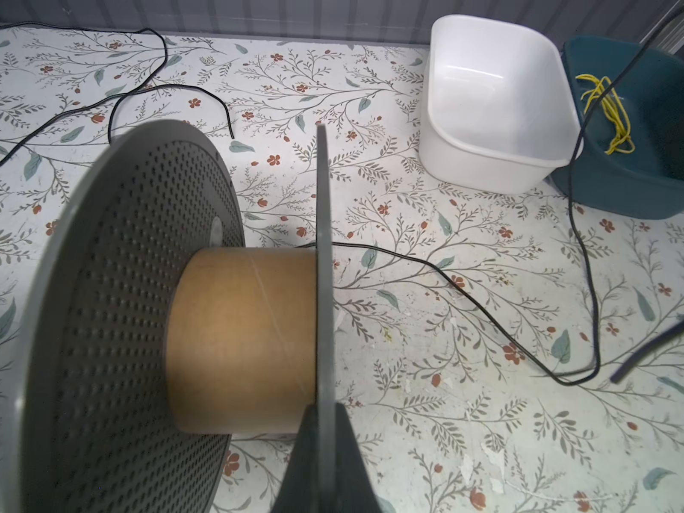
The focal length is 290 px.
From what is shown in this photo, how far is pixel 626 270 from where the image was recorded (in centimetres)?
33.2

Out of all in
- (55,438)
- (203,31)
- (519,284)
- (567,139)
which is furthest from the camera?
(203,31)

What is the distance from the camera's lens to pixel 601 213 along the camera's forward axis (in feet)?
1.197

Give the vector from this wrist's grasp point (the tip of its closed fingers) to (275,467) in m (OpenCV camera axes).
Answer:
(-0.044, 0.098, 0.121)

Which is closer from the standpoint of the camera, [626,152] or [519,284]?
[519,284]

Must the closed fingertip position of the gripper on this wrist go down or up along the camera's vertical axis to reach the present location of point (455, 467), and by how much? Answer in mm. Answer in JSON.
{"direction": "down", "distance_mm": 102}

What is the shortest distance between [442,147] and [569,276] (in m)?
0.185

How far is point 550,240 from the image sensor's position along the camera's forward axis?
339 millimetres

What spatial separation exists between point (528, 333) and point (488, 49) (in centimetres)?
37.6

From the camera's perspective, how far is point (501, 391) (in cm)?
26.0

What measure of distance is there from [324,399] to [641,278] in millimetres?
417

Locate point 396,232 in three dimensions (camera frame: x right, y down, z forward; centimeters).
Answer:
(5.8, -2.4, 31.9)

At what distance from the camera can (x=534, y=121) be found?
1.278ft

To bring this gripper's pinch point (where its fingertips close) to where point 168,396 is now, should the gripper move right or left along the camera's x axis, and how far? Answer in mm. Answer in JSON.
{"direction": "left", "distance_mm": 61}

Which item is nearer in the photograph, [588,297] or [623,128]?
[588,297]

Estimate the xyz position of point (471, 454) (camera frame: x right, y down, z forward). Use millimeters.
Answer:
(102, 147, 236)

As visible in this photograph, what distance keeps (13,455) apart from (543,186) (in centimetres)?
46.3

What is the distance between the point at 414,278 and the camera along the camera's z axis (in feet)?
0.975

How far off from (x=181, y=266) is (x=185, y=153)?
1.79 inches

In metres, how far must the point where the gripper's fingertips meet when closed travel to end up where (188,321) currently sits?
0.062

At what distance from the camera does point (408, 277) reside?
0.975 feet

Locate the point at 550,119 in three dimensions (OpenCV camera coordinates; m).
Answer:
(0.249, -0.154, 0.363)

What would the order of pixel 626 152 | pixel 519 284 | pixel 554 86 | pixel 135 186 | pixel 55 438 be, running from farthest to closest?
pixel 626 152 > pixel 554 86 > pixel 519 284 > pixel 135 186 > pixel 55 438

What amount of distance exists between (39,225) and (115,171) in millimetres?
307

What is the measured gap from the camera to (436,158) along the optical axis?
0.331 m

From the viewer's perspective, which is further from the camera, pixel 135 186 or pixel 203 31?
pixel 203 31

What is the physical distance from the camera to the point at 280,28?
480 millimetres
